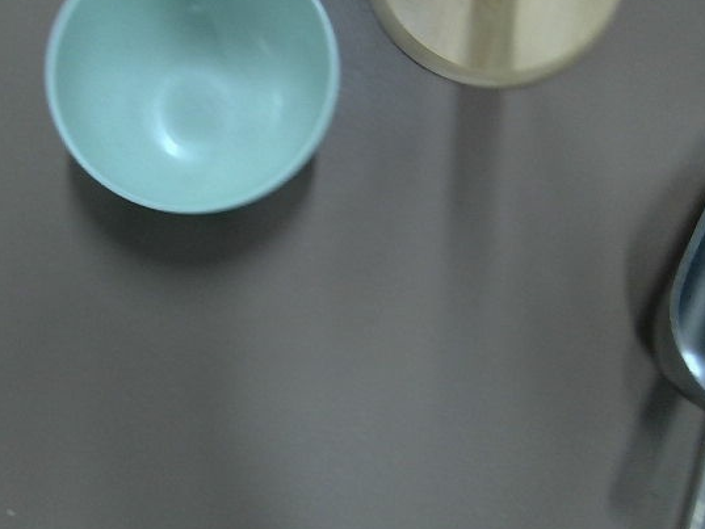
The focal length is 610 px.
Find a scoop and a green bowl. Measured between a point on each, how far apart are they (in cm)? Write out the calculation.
Scoop: pixel (682, 324), depth ≈ 30.5 cm
Green bowl: pixel (192, 63), depth ≈ 32.8 cm
Offset across the image ≈ 28.6 cm
Depth offset = 32.8 − 30.5 = 2.3 cm
Straight-line distance = √(offset across the image² + depth offset²) = √(28.6² + 2.3²) = 28.7 cm
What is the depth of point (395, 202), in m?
0.337
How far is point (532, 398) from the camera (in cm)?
33.3
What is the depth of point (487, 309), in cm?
33.5
